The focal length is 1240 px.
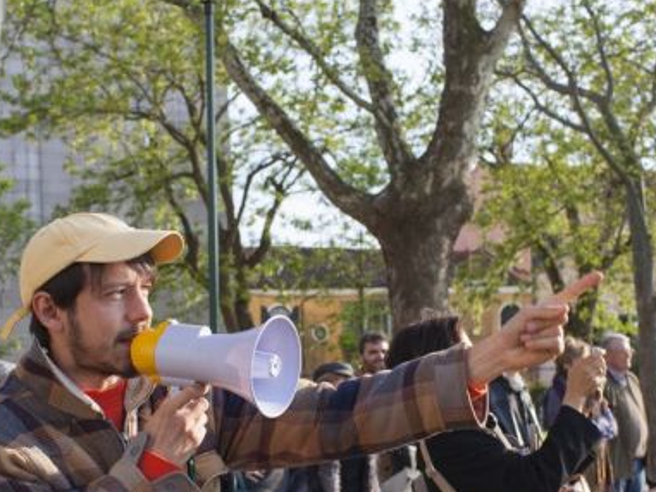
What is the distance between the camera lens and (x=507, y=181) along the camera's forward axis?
97.1 ft

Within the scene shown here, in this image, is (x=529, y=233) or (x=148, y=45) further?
(x=529, y=233)

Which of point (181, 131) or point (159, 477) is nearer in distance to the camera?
point (159, 477)

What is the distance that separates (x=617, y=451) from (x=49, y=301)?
8.82 m

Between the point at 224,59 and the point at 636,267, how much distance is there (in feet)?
33.4

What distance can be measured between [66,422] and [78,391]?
0.23 ft

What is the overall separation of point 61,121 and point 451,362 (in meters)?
22.0

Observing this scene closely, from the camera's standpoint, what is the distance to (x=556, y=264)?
32.8 m

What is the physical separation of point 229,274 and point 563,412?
22.8 meters

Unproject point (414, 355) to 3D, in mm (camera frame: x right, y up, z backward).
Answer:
(314, -401, -4564)

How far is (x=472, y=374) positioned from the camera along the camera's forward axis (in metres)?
2.78

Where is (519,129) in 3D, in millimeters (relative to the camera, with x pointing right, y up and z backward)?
(4066, 2476, -27052)

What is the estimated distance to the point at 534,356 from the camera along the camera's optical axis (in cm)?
265

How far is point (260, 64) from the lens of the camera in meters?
20.2

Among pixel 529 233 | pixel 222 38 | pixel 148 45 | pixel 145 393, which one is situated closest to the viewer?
pixel 145 393

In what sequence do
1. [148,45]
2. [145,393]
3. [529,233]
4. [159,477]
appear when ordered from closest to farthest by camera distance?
[159,477] → [145,393] → [148,45] → [529,233]

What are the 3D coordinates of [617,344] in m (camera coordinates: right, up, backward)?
(2.39, -0.83, -10.49)

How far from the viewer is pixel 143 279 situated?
266 cm

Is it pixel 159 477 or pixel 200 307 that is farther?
pixel 200 307

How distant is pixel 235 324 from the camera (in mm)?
27625

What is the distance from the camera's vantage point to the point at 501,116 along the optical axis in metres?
27.6

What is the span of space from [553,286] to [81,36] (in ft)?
54.7

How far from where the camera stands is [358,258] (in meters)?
31.8
